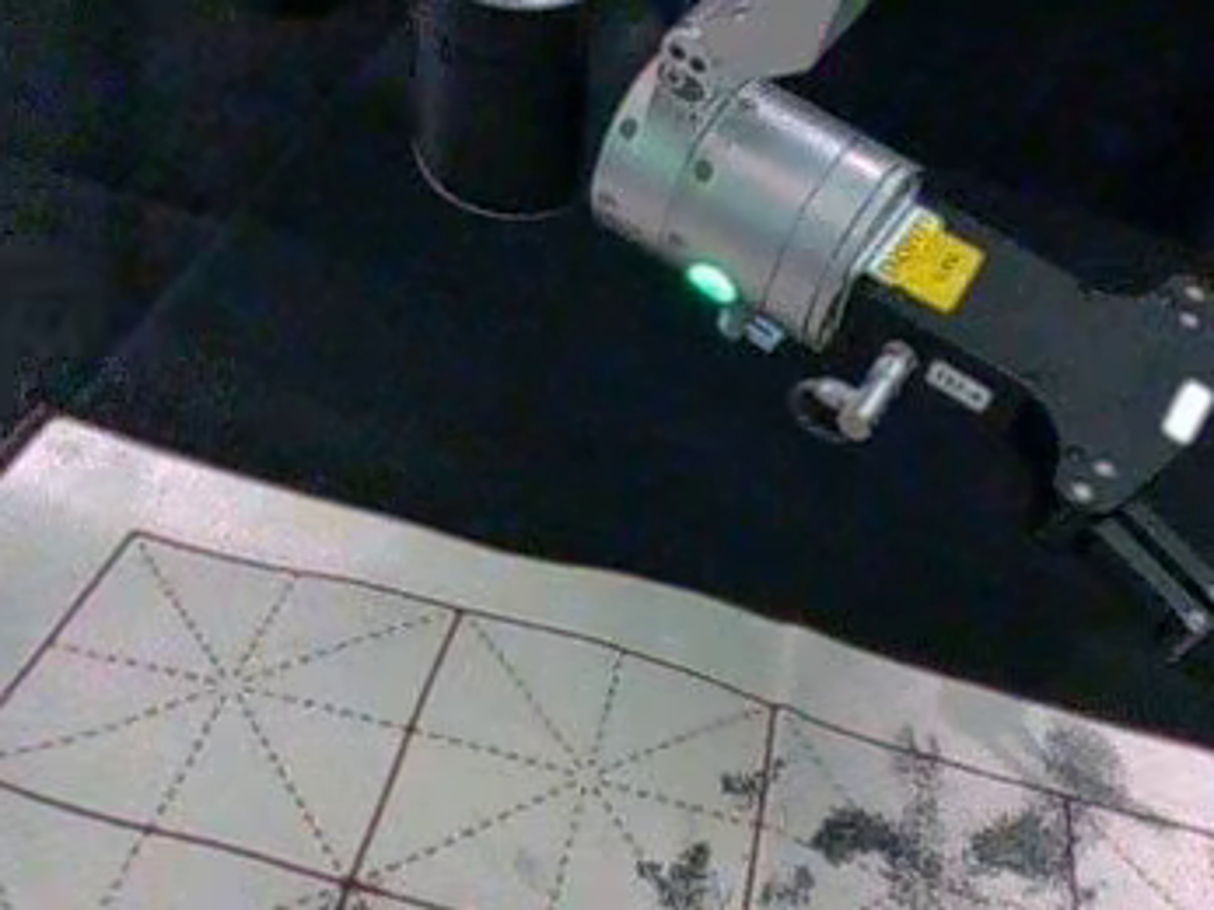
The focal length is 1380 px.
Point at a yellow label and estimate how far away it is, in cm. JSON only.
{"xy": [932, 267], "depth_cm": 36.6}
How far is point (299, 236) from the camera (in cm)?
53.9
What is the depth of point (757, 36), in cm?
32.3
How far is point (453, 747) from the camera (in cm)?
37.8
